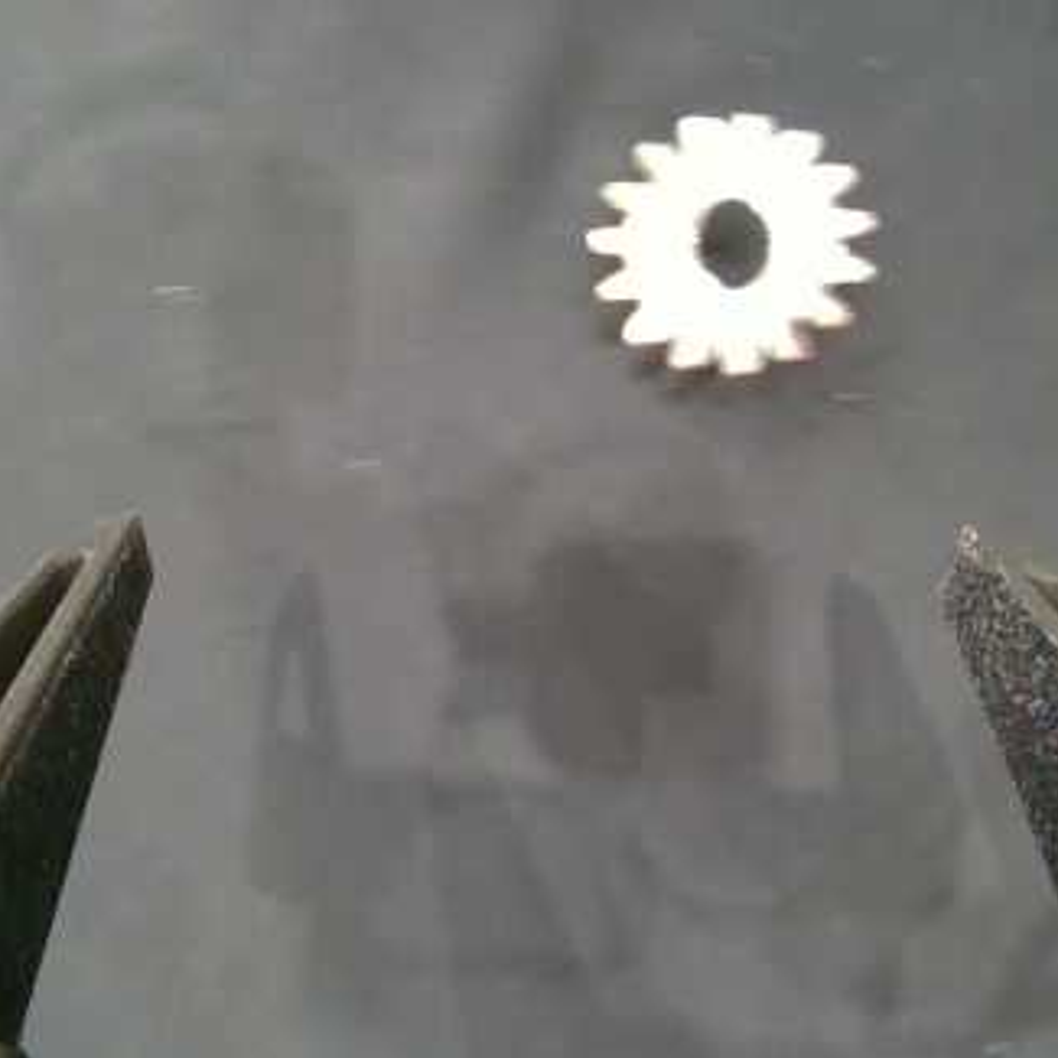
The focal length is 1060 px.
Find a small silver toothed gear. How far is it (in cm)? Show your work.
Pixel: (737, 161)
Edges: (590, 244), (844, 244)
Span in the image = 844 - 590 = 254 px
Physical span ≈ 4.1 cm
Depth = focal length * physical span / span in the image = 1060 * 4.1 / 254 = 17.1 cm
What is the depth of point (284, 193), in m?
0.198
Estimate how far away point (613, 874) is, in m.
0.197
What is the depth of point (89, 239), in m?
0.200
